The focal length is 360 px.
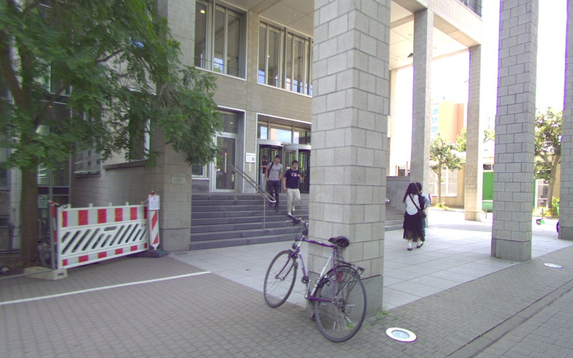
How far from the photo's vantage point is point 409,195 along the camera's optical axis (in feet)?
29.0

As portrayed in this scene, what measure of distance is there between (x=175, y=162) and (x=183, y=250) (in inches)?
76.3

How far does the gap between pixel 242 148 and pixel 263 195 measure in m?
5.98

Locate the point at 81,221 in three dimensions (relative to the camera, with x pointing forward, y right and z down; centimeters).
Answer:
(613, -348, 70)

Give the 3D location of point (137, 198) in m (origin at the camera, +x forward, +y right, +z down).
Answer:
(9.46, -3.92, 0.50)

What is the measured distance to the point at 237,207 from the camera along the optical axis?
11021 millimetres

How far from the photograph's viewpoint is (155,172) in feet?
27.6

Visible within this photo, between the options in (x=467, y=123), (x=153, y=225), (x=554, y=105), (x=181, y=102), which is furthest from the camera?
(x=554, y=105)

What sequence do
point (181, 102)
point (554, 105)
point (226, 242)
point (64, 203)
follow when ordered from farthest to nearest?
1. point (554, 105)
2. point (64, 203)
3. point (226, 242)
4. point (181, 102)

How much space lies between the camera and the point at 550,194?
2596 centimetres

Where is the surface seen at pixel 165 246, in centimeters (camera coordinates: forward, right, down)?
(797, -270, 144)

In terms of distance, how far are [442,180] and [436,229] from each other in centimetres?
2806

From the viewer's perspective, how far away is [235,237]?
937cm

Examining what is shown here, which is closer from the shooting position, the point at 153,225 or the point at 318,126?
the point at 318,126

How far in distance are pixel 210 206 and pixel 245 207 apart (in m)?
1.23

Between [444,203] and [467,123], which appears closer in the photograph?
[467,123]

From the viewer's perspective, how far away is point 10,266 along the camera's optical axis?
6695 mm

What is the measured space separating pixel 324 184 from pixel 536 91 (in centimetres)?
629

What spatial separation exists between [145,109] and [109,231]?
23.0 feet

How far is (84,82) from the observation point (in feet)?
15.7

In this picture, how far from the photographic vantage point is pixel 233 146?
15903 millimetres

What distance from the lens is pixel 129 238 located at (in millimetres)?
9689

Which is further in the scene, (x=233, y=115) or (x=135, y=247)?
(x=233, y=115)
